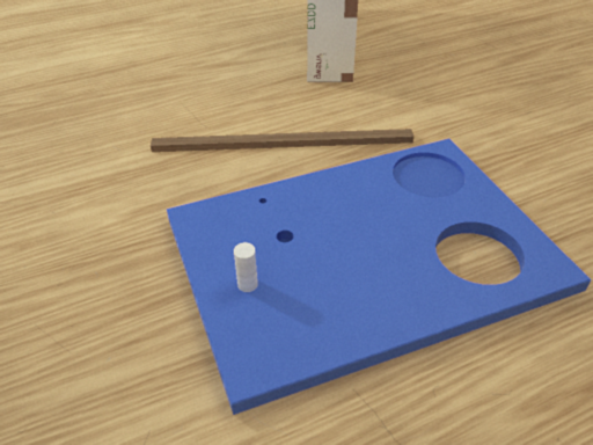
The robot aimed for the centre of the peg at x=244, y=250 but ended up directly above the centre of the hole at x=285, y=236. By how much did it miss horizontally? 35 millimeters
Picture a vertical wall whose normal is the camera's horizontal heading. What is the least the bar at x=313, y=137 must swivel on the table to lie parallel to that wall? 3°
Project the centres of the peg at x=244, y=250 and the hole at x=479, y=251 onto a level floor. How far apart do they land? 112 millimeters
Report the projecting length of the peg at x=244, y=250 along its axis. 22 millimeters
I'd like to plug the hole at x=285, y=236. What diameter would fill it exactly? 9 millimeters
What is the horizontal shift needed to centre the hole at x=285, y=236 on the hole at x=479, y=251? 94 millimeters
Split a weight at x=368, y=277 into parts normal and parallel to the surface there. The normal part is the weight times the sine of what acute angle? 90°
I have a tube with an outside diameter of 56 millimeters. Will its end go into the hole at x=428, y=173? no
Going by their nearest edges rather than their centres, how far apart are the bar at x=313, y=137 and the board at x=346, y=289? 13 millimeters
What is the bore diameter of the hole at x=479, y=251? 42 millimeters
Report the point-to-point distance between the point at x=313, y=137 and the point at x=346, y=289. 124 millimeters
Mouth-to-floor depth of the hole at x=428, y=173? 3 millimeters
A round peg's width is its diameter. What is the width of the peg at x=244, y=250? 9 millimeters
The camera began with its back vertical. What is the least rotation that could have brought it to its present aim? 43°
